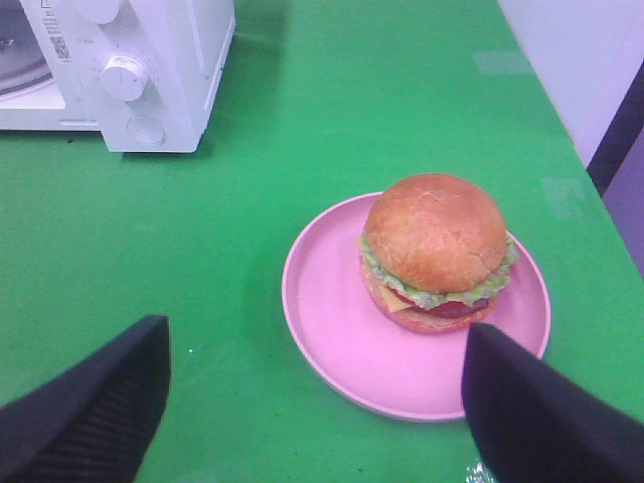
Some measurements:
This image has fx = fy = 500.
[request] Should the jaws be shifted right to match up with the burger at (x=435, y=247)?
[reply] yes
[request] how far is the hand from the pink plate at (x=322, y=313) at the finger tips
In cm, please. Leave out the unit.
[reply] 27.5
